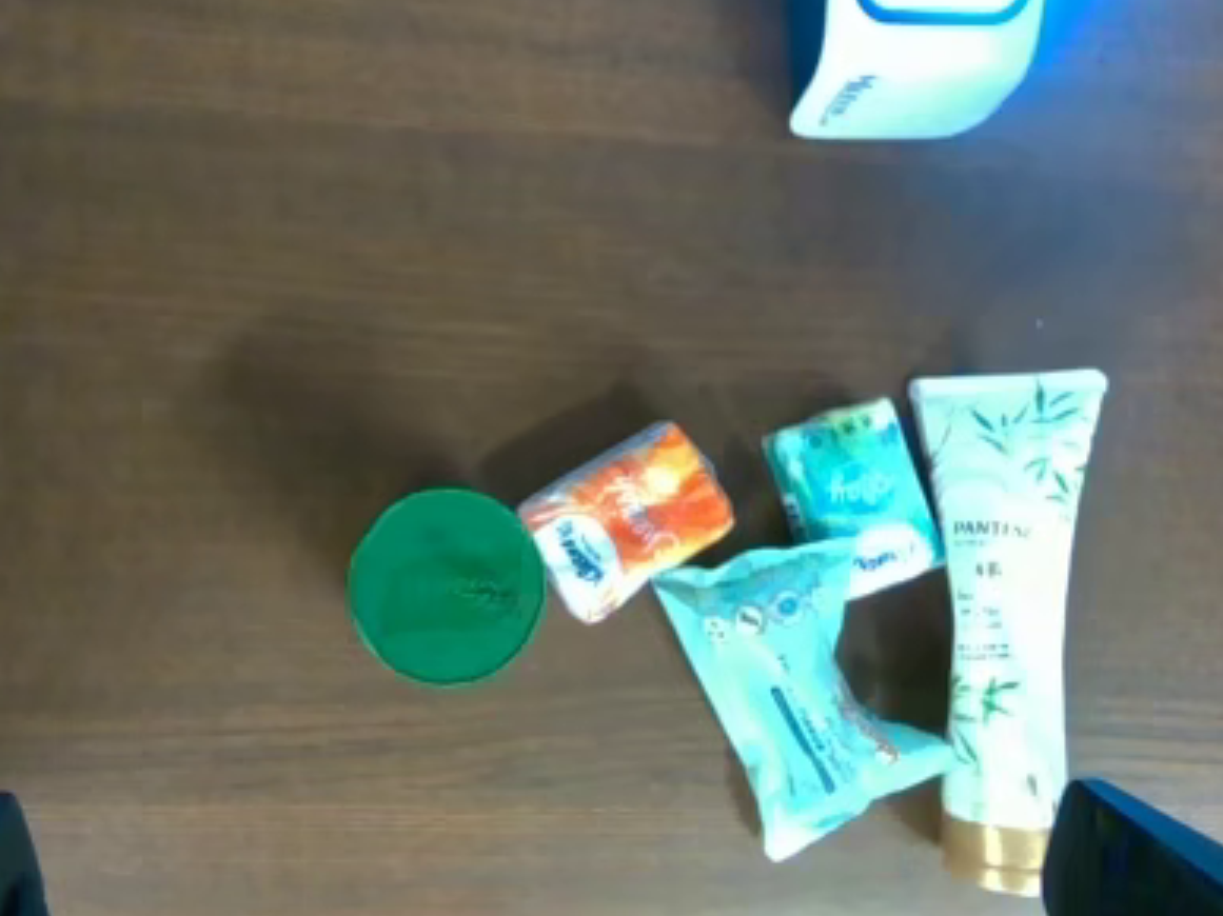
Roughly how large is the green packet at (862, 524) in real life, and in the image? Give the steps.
Real span: about 7.5 cm
Edge pixels: (824, 413), (884, 586)
Span in pixels = sqrt((884 - 824)^2 + (586 - 413)^2) = 183 px
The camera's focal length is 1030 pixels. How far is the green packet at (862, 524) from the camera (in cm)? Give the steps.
Depth = focal length * real span / span in pixels = 1030 * 7.5 / 183 = 42.2 cm
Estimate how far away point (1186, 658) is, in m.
0.468
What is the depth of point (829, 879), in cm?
44.1
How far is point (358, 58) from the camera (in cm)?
42.8
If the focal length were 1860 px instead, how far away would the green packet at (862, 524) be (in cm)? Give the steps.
Depth = focal length * real span / span in pixels = 1860 * 7.5 / 183 = 76.2 cm
